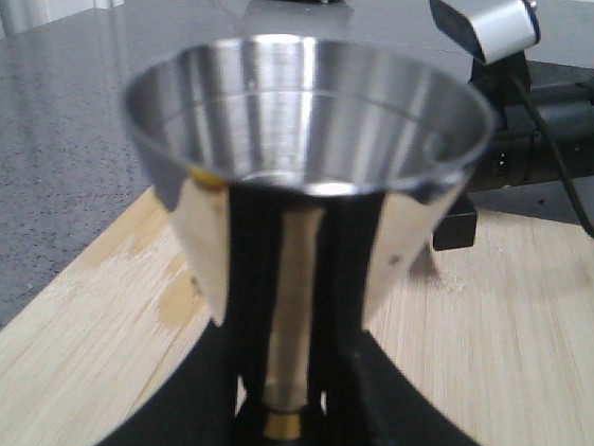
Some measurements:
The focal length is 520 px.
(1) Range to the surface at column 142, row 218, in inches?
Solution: 12.0 inches
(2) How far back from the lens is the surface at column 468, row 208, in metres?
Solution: 0.249 metres
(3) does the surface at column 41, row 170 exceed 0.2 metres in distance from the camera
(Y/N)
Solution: Y
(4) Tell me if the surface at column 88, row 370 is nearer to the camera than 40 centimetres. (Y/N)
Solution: Y
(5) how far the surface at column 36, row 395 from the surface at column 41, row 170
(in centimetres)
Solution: 22.4 centimetres
